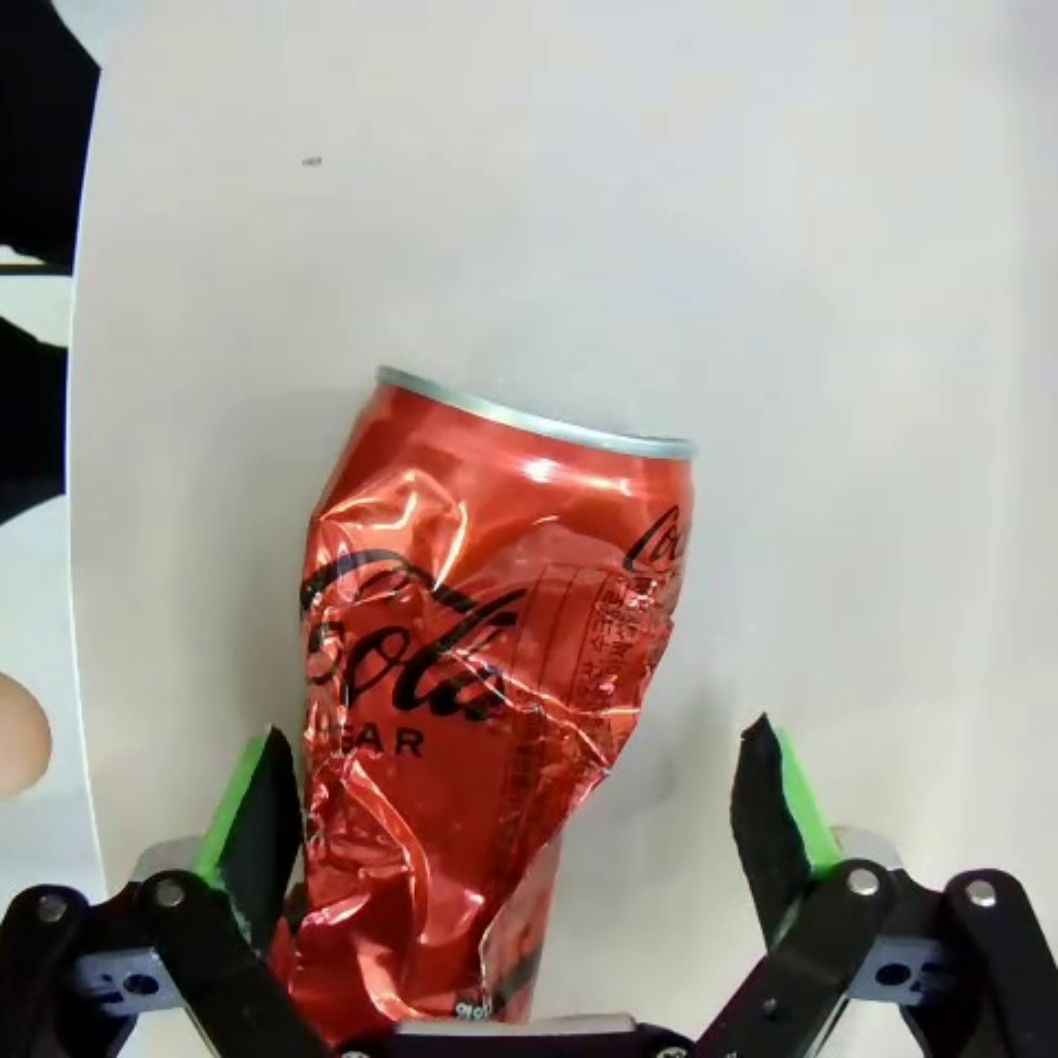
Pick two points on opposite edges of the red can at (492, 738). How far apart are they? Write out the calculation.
True size ~ 4.5 cm
Endpoints: (308, 693), (610, 768)
Apparent size = sqrt((610 - 308)**2 + (768 - 693)**2) = 311 px
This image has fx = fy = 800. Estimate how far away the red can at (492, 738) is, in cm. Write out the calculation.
Distance from the camera = focal length * true size / apparent size = 800 * 4.5 / 311 = 11.6 cm
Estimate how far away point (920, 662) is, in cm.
15.8
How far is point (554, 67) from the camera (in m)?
0.134
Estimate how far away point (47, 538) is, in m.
1.008
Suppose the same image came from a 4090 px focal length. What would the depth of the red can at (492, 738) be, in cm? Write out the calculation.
Distance from the camera = focal length * true size / apparent size = 4090 * 4.5 / 311 = 59.2 cm
